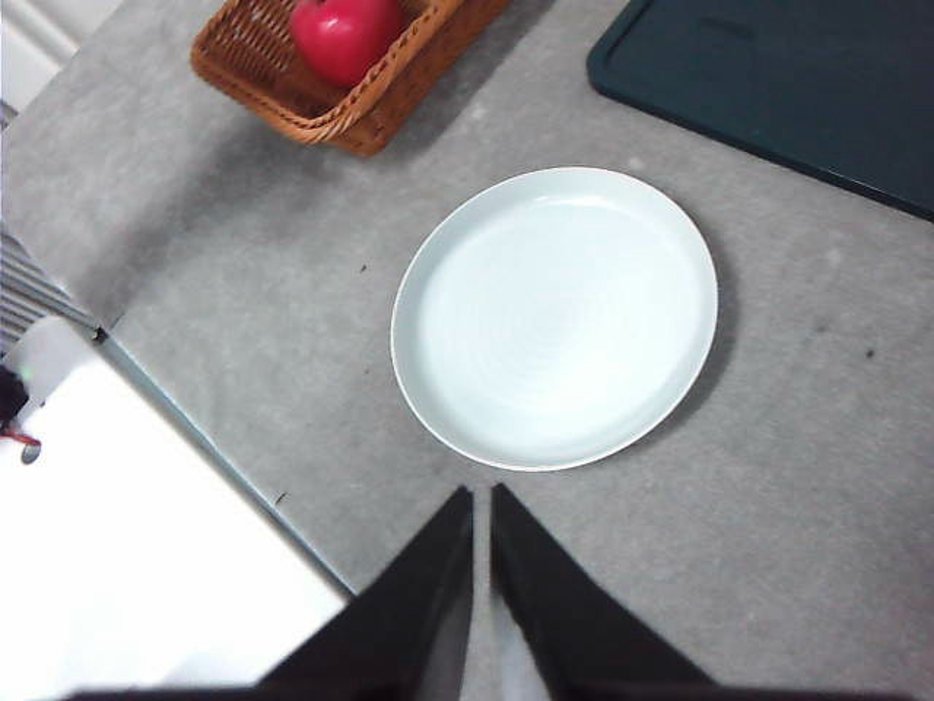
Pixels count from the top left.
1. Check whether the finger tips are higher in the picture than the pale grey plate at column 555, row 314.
No.
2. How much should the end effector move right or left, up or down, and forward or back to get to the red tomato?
It needs 9.4 cm to the left, 10.8 cm up and 39.9 cm forward.
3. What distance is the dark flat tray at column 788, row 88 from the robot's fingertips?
Distance is 36.3 cm.
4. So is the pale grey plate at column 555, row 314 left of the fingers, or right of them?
I'd say right.
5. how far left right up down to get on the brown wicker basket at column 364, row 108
You'd go 7.3 cm to the left and 6.2 cm up.
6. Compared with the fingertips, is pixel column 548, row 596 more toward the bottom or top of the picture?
Pixel column 548, row 596 is closer to the bottom edge than the fingertips.
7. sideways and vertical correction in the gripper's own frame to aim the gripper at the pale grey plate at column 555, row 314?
The sideways and vertical offset from the gripper's axis to the pale grey plate at column 555, row 314 is 4.4 cm to the right and 4.7 cm down.
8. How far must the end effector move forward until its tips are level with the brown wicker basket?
About 34.3 cm along the axis.
